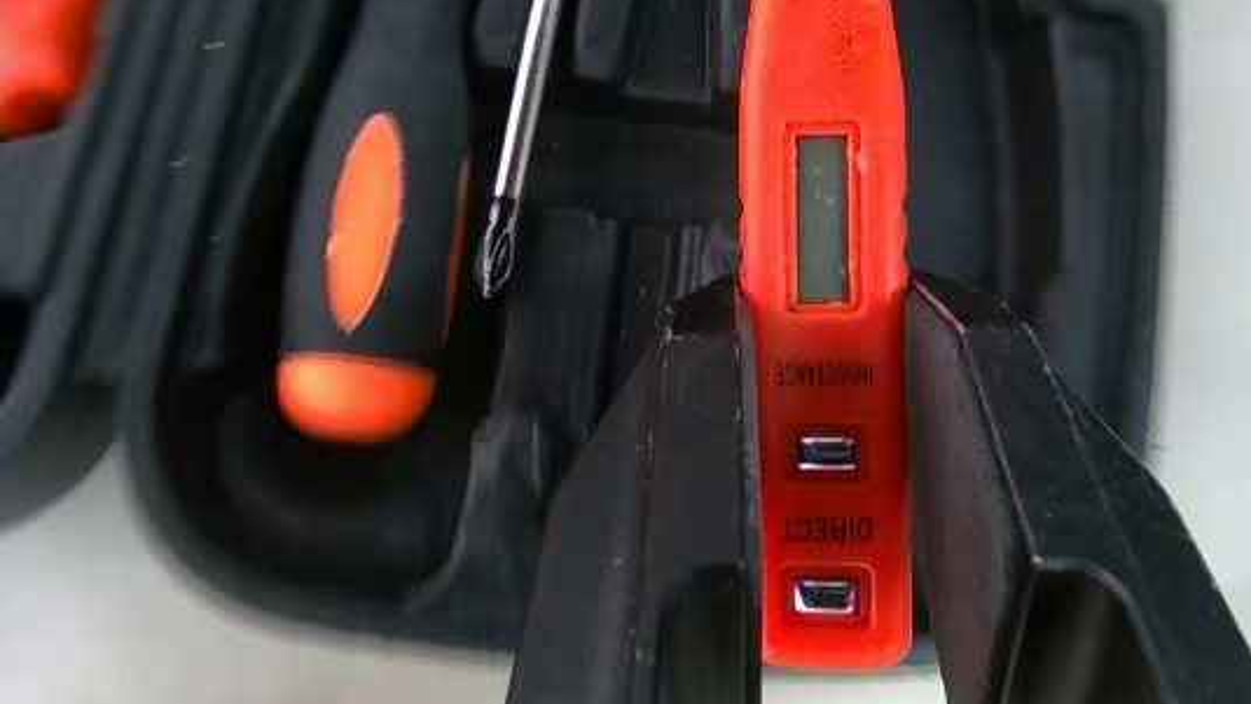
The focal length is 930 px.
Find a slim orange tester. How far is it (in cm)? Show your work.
Pixel: (824, 197)
Opposite edges: (740, 182), (906, 180)
Apparent size = √((906 − 740)² + (182 − 180)²) = 166 px
True size ≈ 1.7 cm
Distance from the camera = focal length × true size ÷ apparent size = 930 × 1.7 ÷ 166 = 9.5 cm
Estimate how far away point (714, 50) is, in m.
0.145
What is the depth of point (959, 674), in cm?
6.9
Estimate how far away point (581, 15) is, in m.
0.144
